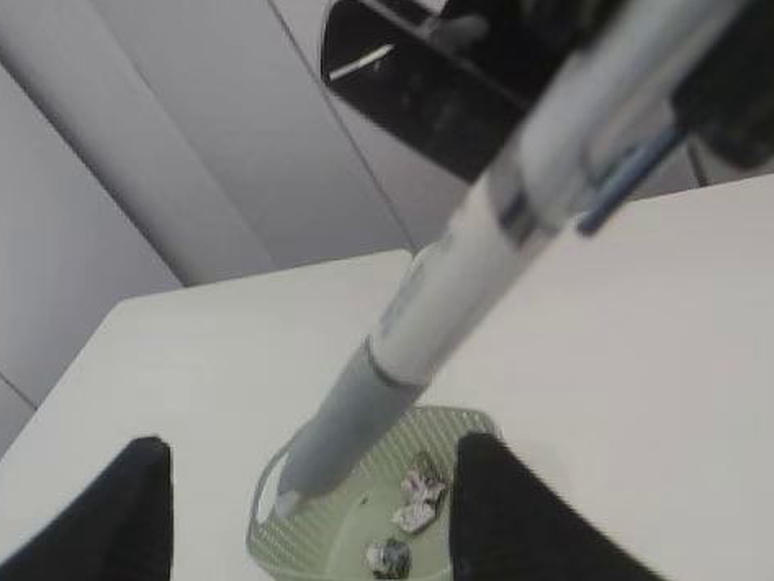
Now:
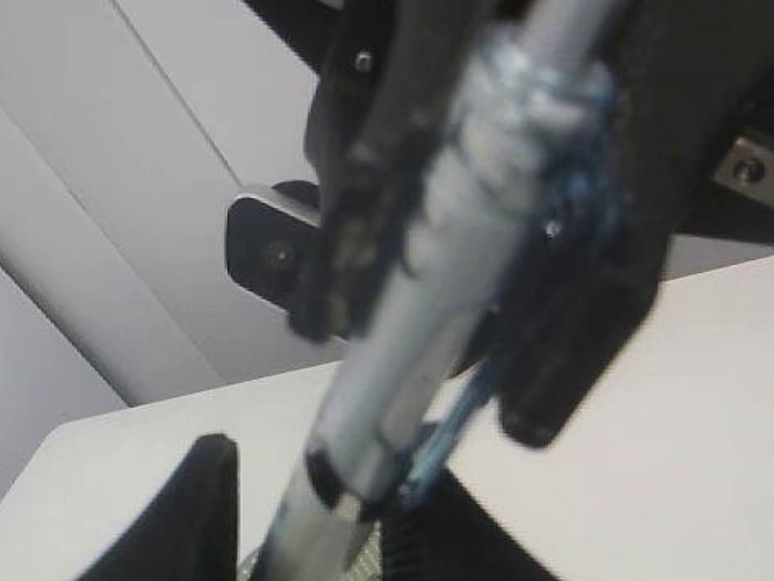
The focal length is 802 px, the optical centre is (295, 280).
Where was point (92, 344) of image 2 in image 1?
[152, 226]
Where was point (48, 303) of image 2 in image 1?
[110, 183]
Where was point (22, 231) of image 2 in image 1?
[85, 110]
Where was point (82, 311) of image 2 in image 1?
[143, 193]
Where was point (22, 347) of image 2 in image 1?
[85, 225]
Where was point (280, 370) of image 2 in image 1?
[336, 259]
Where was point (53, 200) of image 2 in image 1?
[116, 78]
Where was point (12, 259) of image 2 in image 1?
[75, 138]
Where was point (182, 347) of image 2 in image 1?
[240, 233]
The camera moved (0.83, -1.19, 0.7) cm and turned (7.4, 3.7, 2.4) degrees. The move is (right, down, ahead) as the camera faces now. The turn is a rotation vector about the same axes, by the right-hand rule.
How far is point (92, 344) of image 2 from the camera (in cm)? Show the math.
Same point in image 1: (152, 226)
Lens distortion: small
Without the rotation = (152, 226) rotated by (-7.4, -3.7, -2.4) degrees = (98, 337)
Parallax in y = 337 - 344 = -7 px, too small to triangulate
Depth by eye ≈ 153.1 cm
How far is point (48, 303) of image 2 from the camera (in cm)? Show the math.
Same point in image 1: (110, 183)
Lens distortion: small
Without the rotation = (110, 183) rotated by (-7.4, -3.7, -2.4) degrees = (54, 295)
Parallax in y = 295 - 303 = -8 px, too small to triangulate
Depth by eye ≈ 149.4 cm
